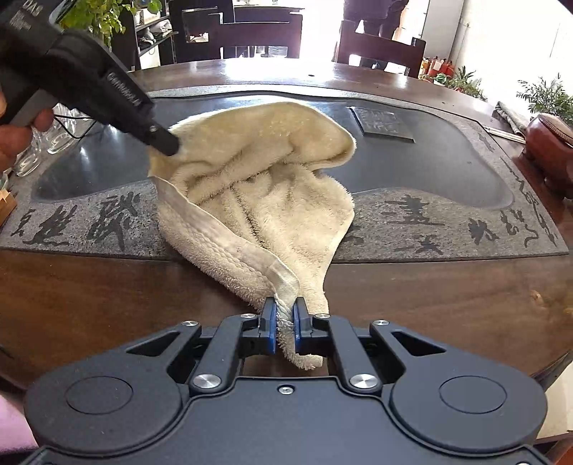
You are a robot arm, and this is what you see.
<question>What depth does the camera see the surface at (x=110, y=406) at? Report lengths in mm. Leave out the unit.</question>
<answer>39</answer>
<question>Depth reading at the surface at (x=391, y=440)? Report lengths in mm. Leave out the unit.</question>
<answer>36</answer>
<question>The surface at (x=110, y=406) is how far from the surface at (x=309, y=254)? Report lengths in mm. Leave out the unit.</question>
<answer>185</answer>
<question>how far away is the surface at (x=449, y=160) from the camera in this shot
Report lengths in mm. Leave out the unit.</question>
<answer>354</answer>
<question>If I'm looking through this camera, how far away is the surface at (x=322, y=344)? Report lengths in mm. Leave out the unit.</question>
<answer>89</answer>
